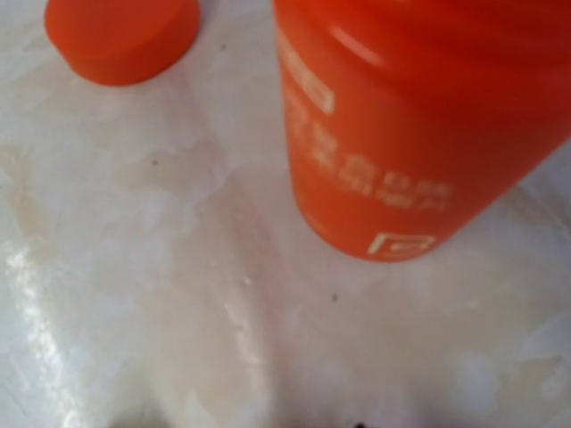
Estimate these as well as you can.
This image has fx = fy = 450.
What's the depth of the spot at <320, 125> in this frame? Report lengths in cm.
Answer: 6.6 cm.
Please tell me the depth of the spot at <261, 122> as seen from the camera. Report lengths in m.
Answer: 0.140 m.
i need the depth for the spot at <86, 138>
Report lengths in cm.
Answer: 14.2 cm.
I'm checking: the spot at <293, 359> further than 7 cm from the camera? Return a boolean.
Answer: True
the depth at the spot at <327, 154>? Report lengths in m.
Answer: 0.072 m.
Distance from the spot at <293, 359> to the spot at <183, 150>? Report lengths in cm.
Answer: 7.1 cm.
